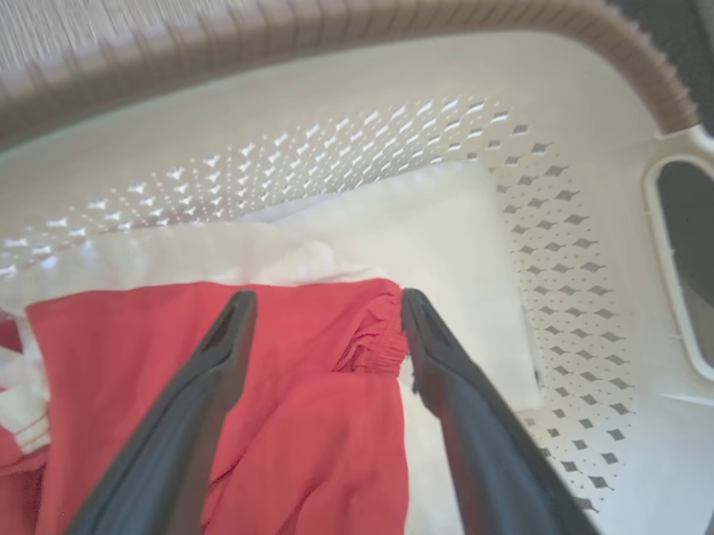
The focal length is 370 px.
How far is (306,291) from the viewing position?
0.186 m

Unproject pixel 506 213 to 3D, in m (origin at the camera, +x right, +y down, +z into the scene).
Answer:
(0.084, -0.030, 0.207)

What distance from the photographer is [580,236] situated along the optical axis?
17.9 centimetres

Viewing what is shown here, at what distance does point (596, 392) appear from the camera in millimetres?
201

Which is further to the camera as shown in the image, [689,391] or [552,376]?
[552,376]

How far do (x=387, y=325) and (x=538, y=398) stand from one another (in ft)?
0.393

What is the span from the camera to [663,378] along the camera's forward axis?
0.172 meters

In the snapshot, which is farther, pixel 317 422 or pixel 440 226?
pixel 440 226

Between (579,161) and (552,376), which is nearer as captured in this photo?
(579,161)

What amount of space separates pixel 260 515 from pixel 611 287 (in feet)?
0.661

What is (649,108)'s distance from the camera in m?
0.128

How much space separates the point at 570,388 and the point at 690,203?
168mm

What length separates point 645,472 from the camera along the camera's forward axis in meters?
0.176

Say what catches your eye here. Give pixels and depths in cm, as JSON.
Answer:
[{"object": "red clothing", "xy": [312, 415], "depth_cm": 18.6}]

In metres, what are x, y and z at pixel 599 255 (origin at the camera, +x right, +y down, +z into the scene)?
(0.115, -0.006, 0.176)

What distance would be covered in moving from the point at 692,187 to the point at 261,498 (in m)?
0.333

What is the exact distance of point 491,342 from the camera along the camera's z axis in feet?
0.781

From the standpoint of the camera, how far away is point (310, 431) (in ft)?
0.607
